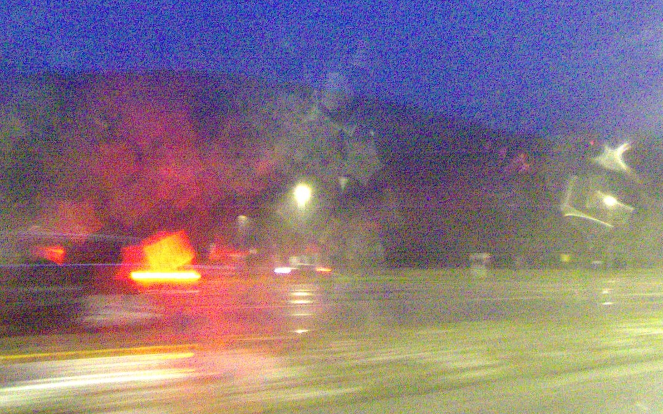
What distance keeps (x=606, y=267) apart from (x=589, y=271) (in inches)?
154

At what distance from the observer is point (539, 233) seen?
33.7m

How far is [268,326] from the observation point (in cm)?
823

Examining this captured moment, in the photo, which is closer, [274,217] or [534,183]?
[534,183]

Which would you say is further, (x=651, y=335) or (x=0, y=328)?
(x=651, y=335)

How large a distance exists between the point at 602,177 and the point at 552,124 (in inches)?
180

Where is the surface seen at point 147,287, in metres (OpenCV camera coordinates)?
(-2.91, 1.22, 8.47)

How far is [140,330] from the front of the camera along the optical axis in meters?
8.06

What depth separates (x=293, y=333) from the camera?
7.38 metres

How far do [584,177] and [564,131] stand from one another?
355 centimetres

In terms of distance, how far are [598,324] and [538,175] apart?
86.1 ft

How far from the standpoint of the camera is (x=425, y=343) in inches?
283

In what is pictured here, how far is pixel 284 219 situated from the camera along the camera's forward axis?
67.9 meters

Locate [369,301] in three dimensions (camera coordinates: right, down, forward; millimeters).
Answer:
(859, 2082, 12541)

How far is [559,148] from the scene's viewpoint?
115 feet

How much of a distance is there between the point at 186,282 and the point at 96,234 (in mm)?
1534

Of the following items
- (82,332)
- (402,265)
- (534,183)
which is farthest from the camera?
(534,183)

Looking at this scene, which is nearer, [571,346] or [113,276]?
[571,346]

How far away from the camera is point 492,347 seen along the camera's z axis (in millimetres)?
6961

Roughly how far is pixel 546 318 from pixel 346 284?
26.7 ft

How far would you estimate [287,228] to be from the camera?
2702 inches

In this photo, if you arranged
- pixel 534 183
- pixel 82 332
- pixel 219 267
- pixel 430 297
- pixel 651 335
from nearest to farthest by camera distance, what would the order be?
pixel 82 332, pixel 651 335, pixel 430 297, pixel 219 267, pixel 534 183

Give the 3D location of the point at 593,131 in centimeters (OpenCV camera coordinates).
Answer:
(1551, -426, 3354)
